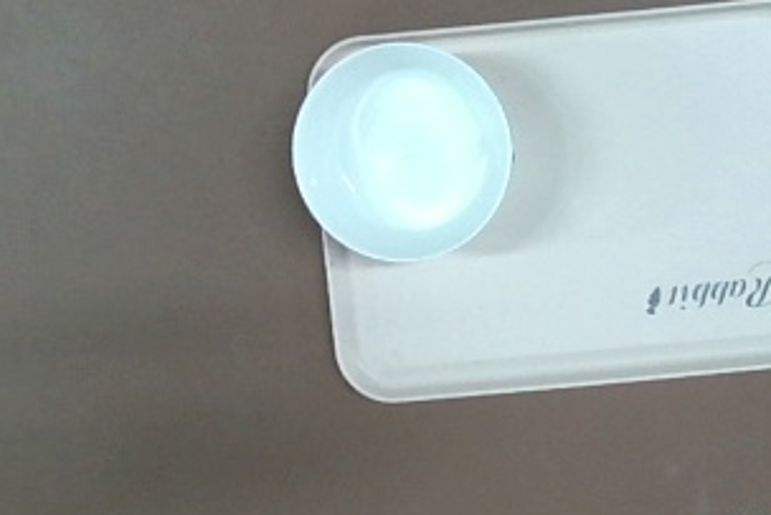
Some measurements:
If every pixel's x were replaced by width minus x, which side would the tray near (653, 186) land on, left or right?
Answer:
Left.
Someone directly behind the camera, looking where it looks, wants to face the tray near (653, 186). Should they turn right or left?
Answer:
Right.
